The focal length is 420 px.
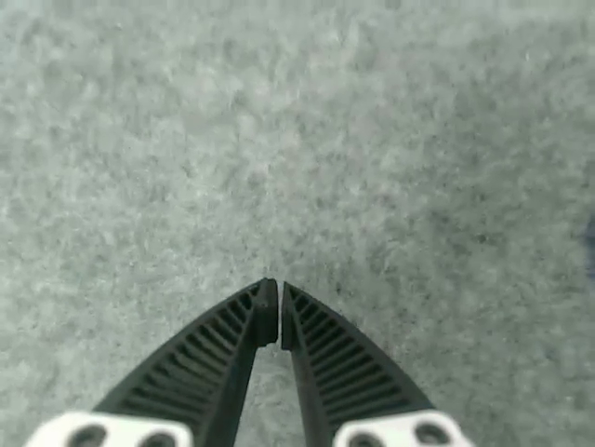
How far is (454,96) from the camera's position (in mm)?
162

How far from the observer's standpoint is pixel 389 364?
9.4 centimetres

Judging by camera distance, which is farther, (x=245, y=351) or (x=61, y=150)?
(x=61, y=150)

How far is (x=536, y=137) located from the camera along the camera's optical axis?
0.158 metres

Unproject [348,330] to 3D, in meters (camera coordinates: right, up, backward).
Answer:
(0.014, -0.028, -0.107)

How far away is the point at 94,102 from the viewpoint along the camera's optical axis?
0.541 feet

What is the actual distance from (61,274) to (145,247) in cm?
3.1

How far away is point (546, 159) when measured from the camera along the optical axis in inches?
6.14

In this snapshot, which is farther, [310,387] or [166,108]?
[166,108]

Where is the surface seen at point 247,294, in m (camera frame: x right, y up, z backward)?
(-0.014, -0.022, -0.123)

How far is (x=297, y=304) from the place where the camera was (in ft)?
0.402

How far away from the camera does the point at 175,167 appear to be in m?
0.159

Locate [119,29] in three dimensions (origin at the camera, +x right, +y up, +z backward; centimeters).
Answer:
(-7.1, 7.7, -17.1)

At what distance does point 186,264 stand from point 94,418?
81 mm

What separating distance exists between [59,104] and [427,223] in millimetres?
147

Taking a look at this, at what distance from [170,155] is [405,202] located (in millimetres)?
90

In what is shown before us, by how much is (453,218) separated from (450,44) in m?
0.071

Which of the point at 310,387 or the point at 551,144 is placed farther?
the point at 551,144

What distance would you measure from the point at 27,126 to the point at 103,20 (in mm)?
52

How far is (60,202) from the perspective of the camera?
0.515 ft

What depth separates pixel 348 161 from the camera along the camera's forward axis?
158 mm
